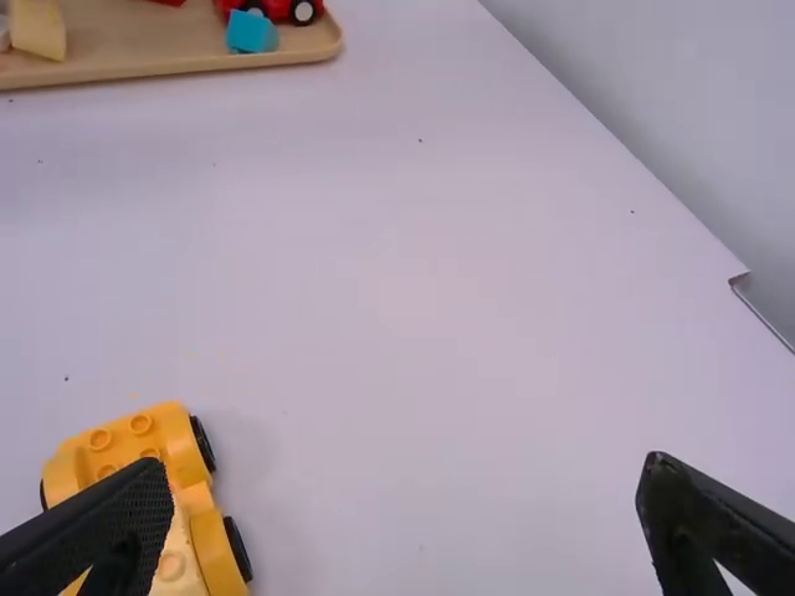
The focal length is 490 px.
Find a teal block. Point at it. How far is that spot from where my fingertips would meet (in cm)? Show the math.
Where the fingertips would meet: pixel (402, 482), depth ~ 9.5 cm
Teal block: pixel (252, 32), depth ~ 40.0 cm
Ahead = object depth - fingertip depth = 40.0 - 9.5 = 30.5 cm
Right of the fingertips ~ -12.2 cm
Down from the fingertips ~ -25.9 cm
Total distance = sqrt(ahead**2 + right**2 + down**2) = sqrt(30.5**2 + (-12.2)**2 + (-25.9)**2) = 41.8 cm
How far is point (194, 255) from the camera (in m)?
0.292
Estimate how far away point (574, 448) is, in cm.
25.5
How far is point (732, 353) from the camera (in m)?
0.309
